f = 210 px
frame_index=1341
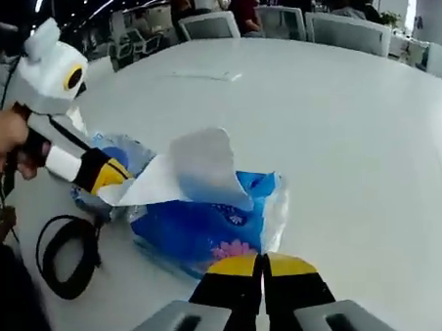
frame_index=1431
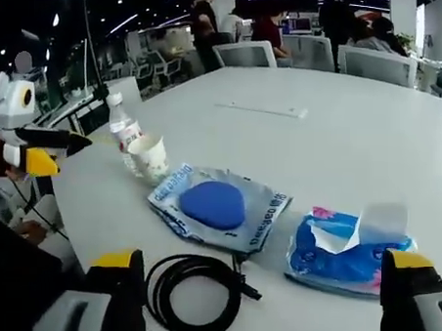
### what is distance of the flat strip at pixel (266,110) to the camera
Its depth is about 60.4 centimeters.

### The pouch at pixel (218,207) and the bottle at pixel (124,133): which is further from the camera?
I'd go with the bottle.

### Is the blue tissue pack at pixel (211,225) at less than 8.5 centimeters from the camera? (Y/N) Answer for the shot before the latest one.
N.

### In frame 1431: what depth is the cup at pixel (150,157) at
Estimated at 35.4 centimeters.

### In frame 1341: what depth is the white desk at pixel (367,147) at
24.6 centimeters, roughly.

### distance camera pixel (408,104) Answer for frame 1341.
The camera is 31.8 centimeters from pixel (408,104).

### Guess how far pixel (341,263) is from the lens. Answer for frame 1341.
Pixel (341,263) sits about 14.9 centimeters away.

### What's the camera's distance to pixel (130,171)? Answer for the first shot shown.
The camera is 27.2 centimeters from pixel (130,171).

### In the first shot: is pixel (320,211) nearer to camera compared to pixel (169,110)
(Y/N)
Y.

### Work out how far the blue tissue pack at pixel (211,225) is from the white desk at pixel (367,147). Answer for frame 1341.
About 25.2 centimeters, straight-line.

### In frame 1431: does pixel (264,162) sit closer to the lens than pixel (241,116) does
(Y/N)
Y.

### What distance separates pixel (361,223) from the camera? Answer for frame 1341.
About 17.1 centimeters.

